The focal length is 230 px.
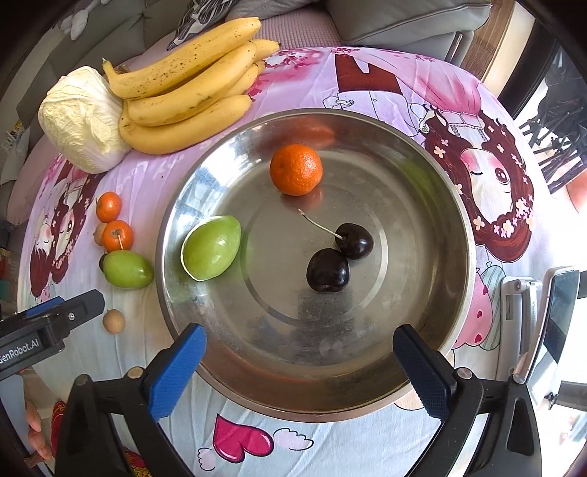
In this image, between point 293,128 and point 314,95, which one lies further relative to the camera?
point 314,95

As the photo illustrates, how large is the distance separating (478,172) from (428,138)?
0.06 m

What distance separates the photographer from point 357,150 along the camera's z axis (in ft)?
0.57

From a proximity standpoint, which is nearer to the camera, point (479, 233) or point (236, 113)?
point (479, 233)

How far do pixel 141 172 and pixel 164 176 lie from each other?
4.7 cm

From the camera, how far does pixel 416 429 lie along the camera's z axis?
12.2cm

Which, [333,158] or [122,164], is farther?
[122,164]

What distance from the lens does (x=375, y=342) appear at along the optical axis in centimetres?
15.0

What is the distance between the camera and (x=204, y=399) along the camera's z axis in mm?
149

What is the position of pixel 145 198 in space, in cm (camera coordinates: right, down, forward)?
(-16.9, -6.7, 20.2)

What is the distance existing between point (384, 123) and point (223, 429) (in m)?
0.29

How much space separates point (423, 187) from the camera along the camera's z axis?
0.15 meters

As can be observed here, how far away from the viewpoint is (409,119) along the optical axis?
185 mm

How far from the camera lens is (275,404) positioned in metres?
0.12

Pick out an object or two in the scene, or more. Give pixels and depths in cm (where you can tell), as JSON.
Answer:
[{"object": "stand", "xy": [511, 330]}, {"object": "shiny metal bowl", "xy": [433, 323], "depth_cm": 13.3}]

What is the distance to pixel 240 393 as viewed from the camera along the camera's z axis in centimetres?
12.5

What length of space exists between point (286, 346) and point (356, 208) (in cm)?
12.0

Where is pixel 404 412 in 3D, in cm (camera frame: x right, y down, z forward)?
(8.2, 11.8, 12.9)
